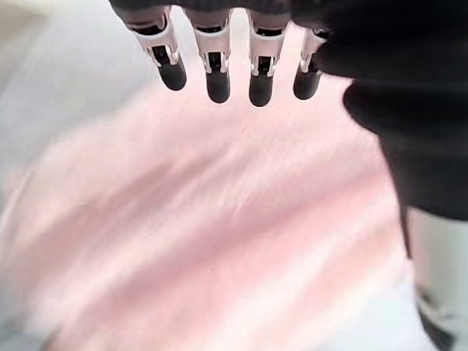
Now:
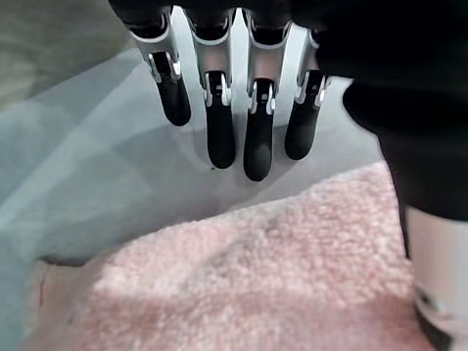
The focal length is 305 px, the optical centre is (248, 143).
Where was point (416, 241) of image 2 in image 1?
on the gripper
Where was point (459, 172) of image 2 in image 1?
on the gripper
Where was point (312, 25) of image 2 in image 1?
on the gripper
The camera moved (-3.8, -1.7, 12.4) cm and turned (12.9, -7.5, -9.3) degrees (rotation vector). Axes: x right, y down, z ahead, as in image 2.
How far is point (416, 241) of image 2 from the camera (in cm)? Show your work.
Same point in image 1: it moves with the camera, so can't triangulate
Depth ≈ 8.5 cm
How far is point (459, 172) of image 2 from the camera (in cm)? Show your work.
Same point in image 1: it moves with the camera, so can't triangulate
Depth ≈ 6.2 cm
